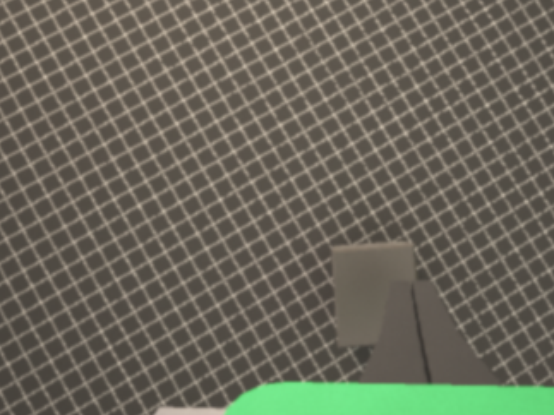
- Less than 20 cm from the camera: is that where the surface at column 192, row 86 is?
- no
- The block seen at column 367, row 287 is less than 50 cm from camera, true?
- yes
- How far does the camera sit from the surface at column 18, row 225?
- 33.4 cm
- The surface at column 76, row 294 farther than the surface at column 503, row 364 by?
- 4.9 cm
- So is the surface at column 199, row 11 further from the camera than 40 cm, would you say?
- no
